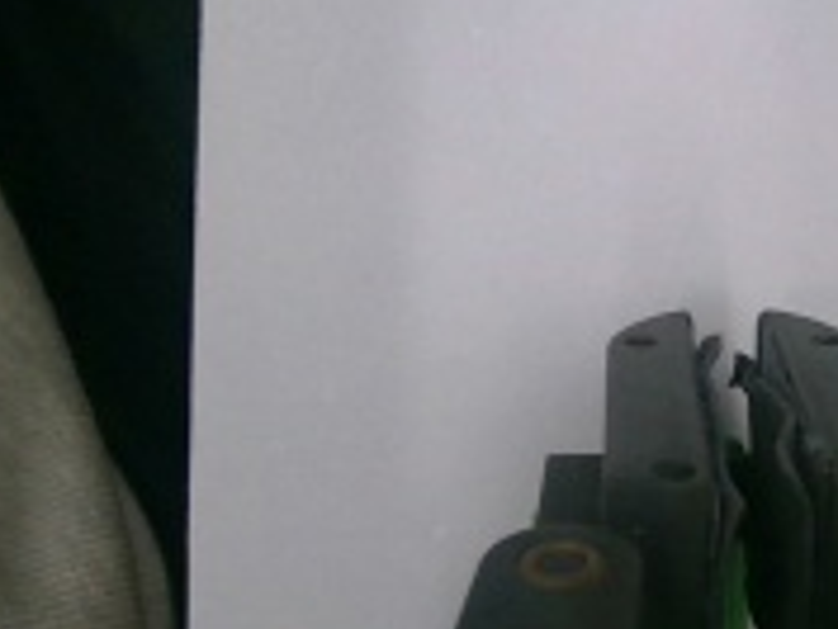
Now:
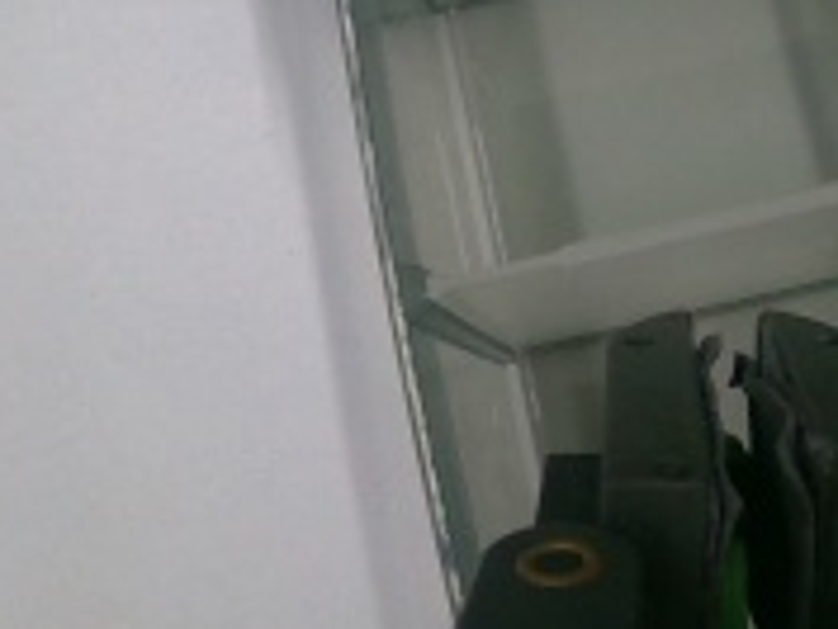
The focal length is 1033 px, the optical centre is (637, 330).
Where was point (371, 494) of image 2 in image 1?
out of view
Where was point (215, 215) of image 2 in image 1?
out of view
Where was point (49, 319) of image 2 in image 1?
out of view
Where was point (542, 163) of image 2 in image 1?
out of view
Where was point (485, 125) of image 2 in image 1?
out of view
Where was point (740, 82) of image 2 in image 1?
out of view
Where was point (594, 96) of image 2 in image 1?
out of view
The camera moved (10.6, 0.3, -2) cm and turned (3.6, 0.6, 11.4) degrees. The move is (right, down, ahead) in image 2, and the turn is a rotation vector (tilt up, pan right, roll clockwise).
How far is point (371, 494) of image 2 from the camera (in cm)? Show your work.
Match in image 1: out of view, so can't triangulate
Estimated depth ≈ 13.2 cm
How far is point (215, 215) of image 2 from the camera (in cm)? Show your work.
Match in image 1: out of view, so can't triangulate
Estimated depth ≈ 13.8 cm
